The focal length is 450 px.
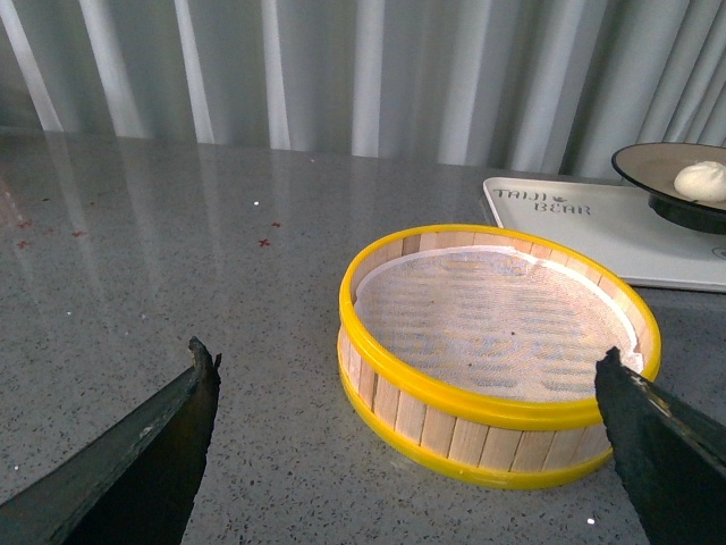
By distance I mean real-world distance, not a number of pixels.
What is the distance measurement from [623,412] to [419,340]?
250 mm

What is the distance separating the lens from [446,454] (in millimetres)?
263

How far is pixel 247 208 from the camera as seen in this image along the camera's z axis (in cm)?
58.2

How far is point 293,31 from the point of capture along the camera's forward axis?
0.680 meters

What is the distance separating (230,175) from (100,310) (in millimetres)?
342

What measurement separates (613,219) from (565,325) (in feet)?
1.095

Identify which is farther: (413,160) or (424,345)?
(413,160)

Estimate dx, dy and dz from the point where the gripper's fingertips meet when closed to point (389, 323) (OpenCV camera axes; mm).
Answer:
(13, 12, 248)

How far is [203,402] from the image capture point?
0.290ft

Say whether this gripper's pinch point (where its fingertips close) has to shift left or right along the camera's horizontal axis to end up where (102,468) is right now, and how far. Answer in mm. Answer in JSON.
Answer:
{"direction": "left", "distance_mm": 47}

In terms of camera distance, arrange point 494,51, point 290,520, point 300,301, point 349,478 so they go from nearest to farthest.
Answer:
point 290,520 < point 349,478 < point 300,301 < point 494,51

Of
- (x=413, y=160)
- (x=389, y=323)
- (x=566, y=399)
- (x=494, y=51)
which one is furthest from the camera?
(x=413, y=160)

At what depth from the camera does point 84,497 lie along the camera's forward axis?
2.38 inches

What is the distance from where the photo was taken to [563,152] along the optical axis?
2.456ft

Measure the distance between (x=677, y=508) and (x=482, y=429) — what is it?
17.2 cm

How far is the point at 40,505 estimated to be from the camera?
0.059 meters

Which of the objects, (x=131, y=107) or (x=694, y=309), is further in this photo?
(x=131, y=107)

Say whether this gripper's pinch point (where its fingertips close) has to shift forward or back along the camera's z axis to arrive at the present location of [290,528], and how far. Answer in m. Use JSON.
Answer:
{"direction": "forward", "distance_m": 0.139}

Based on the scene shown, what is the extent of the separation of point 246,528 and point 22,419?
0.572 feet

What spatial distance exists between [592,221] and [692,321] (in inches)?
8.54

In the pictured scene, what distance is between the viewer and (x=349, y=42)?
69.5 cm

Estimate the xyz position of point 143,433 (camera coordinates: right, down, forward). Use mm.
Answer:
(-35, 25, 73)

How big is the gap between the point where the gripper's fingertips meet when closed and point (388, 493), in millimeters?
189

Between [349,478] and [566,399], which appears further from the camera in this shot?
[566,399]

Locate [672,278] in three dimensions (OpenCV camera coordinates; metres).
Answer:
(0.326, -0.001, 0.471)

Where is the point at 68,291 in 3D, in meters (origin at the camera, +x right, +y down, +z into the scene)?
(-0.271, 0.011, 0.414)

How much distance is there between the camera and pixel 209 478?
0.865ft
